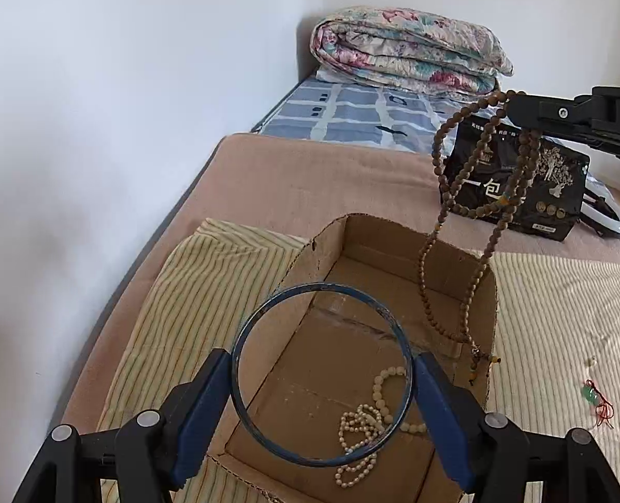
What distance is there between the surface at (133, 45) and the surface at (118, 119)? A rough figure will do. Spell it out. nine centimetres
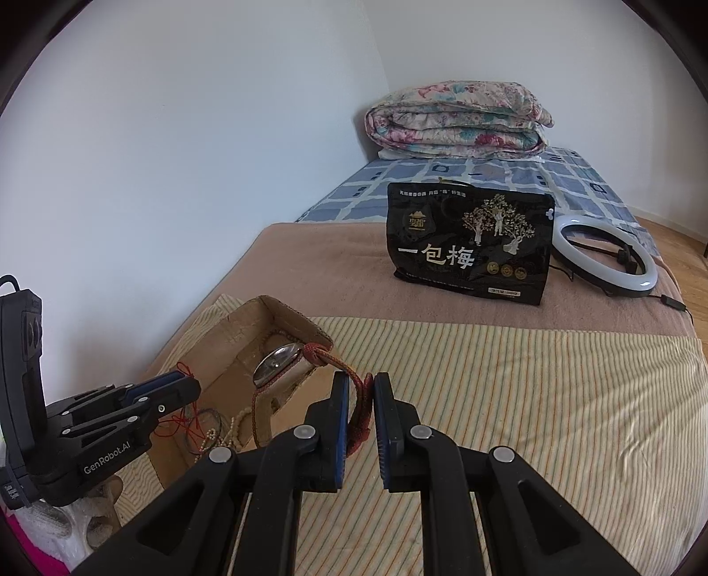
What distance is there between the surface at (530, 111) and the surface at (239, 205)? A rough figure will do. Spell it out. ninety-eight centimetres
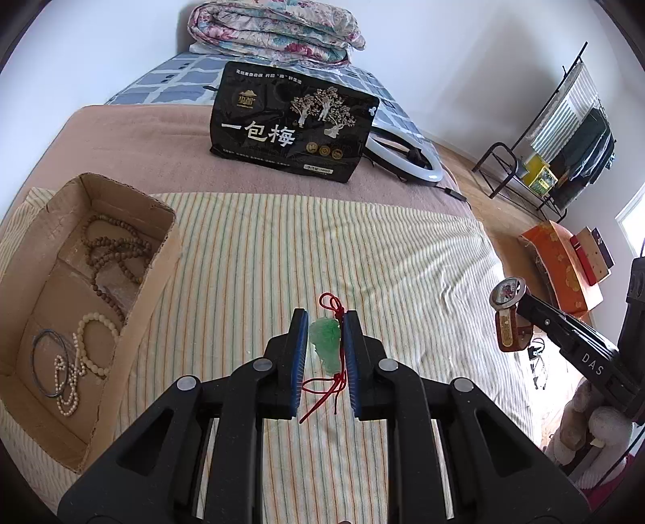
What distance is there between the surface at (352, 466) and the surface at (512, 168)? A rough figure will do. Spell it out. two hundred six centimetres
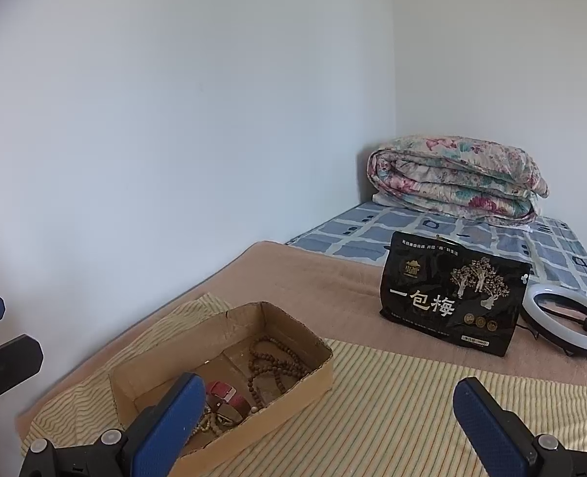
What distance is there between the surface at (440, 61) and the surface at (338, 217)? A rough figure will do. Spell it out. one hundred eight centimetres
